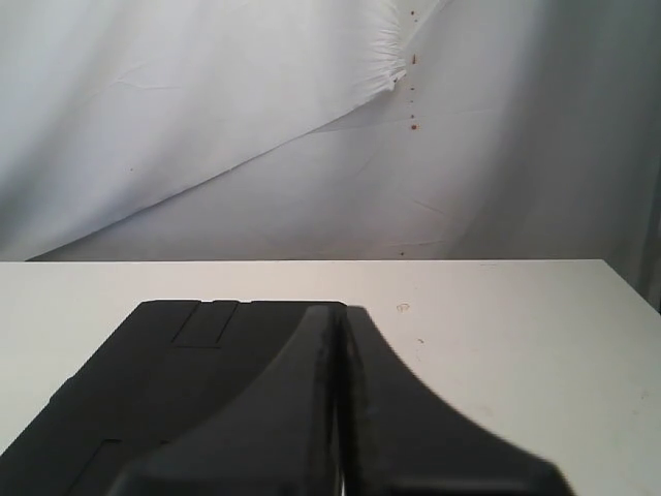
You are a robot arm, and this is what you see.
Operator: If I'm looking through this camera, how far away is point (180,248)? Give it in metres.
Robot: 0.993 metres.
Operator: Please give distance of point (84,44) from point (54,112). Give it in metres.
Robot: 0.132 metres.
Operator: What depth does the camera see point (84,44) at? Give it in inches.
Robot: 33.3 inches.
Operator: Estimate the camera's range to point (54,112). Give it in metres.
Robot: 0.890 metres.
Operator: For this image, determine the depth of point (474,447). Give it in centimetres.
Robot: 6.1 centimetres.
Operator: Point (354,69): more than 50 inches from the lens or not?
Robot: No.
